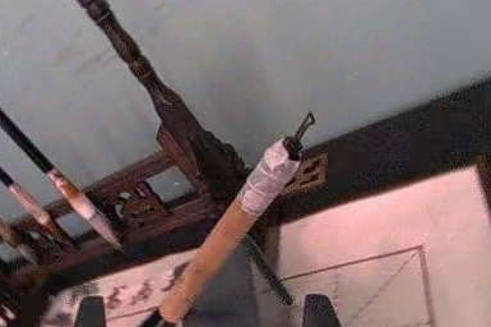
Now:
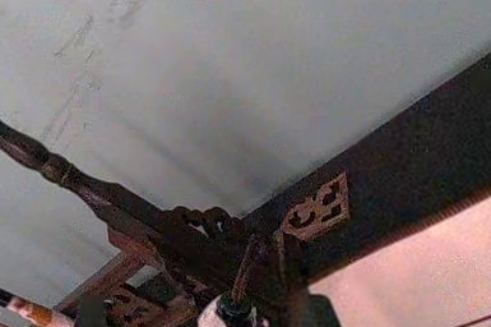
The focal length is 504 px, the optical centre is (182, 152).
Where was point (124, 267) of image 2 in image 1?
[151, 166]
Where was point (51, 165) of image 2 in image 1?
[139, 63]
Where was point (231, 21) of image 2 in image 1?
[279, 11]
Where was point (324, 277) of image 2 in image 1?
[295, 221]
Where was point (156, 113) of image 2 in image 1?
[192, 68]
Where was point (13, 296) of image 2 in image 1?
[54, 168]
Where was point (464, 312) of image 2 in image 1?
[397, 245]
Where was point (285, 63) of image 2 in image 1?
[306, 57]
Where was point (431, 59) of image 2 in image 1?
[412, 85]
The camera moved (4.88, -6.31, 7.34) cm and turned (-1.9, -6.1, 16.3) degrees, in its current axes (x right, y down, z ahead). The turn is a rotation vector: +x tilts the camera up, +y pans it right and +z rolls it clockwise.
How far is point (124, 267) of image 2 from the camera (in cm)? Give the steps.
Match in image 1: (151, 166)
Lens distortion: small
Corrected for the turn = (151, 166) rotated by (1.9, 6.1, -16.3) degrees = (207, 150)
Shift in y = 150 - 267 = -117 px
Pixels from centre = 150 - 152 = -2 px
Depth = (focal length × move down - pixels from centre × move ahead) / shift = (504 × (-6.31) - (-2) × 7.34) / (-117) = (-3180.24 - (-14.68)) / (-117) = -3165.56 / (-117) = 27.1 cm
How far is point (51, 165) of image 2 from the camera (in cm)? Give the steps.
Match in image 1: (139, 63)
Lens distortion: small
Corrected for the turn = (139, 63) rotated by (1.9, 6.1, -16.3) degrees = (166, 55)
Shift in x = 166 - 51 = 115 px
Pixels from centre = 166 - 182 = -16 px
Depth = (focal length × move right - pixels from centre × move ahead) / shift = (504 × 4.88 - (-16) × 7.34) / 115 = (2459.52 - (-117.44)) / 115 = 2576.96 / 115 = 22.4 cm
